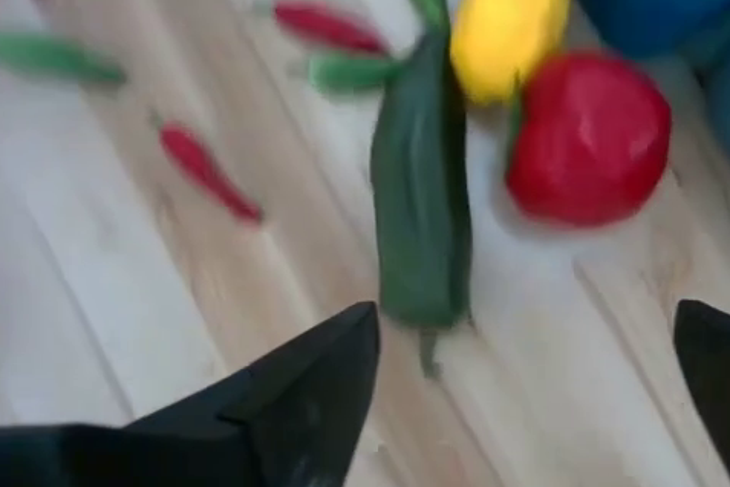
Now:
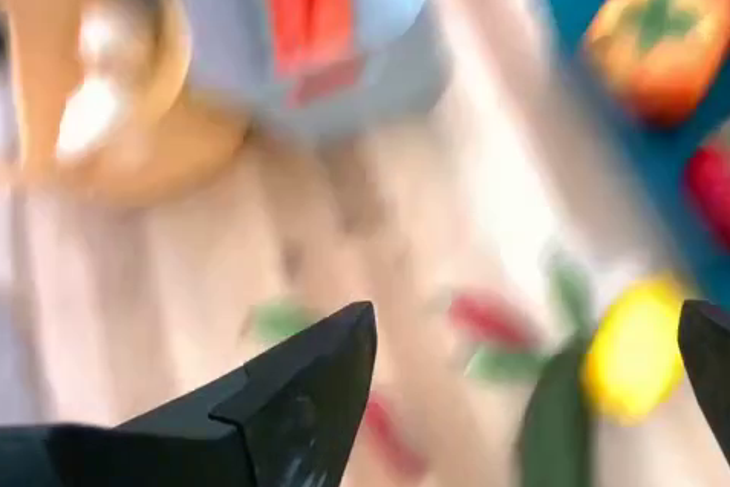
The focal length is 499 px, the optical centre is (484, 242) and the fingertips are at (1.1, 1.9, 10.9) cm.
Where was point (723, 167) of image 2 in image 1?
out of view
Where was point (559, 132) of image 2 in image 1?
out of view
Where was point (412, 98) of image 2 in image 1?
out of view
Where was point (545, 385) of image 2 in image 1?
[399, 85]
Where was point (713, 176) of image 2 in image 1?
out of view
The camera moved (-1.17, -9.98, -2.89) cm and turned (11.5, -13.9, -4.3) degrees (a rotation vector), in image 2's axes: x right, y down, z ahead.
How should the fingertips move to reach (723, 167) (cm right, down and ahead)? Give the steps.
Match in image 1: out of view, so can't triangulate
Estimated depth ~ 22.7 cm
Right of the camera = (x - centre x) * depth / focal length = (723 - 484) * 22.7 / 499 = 10.9 cm
Down from the camera = (y - centre y) * depth / focal length = (167 - 242) * 22.7 / 499 = -3.4 cm
Offset = (right, down, depth) - fingertips = (10.9, -3.4, 22.7) - (1.1, 1.9, 10.9) = (9.8, -5.3, 11.8) cm
Between the fingers? no
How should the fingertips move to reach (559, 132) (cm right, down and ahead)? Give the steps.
Match in image 1: out of view, so can't triangulate
Estimated depth ~ 31.3 cm
Right of the camera = (x - centre x) * depth / focal length = (559 - 484) * 31.3 / 499 = 4.7 cm
Down from the camera = (y - centre y) * depth / focal length = (132 - 242) * 31.3 / 499 = -6.9 cm
Offset = (right, down, depth) - fingertips = (4.7, -6.9, 31.3) - (1.1, 1.9, 10.9) = (3.6, -8.8, 20.4) cm
Between the fingers? no
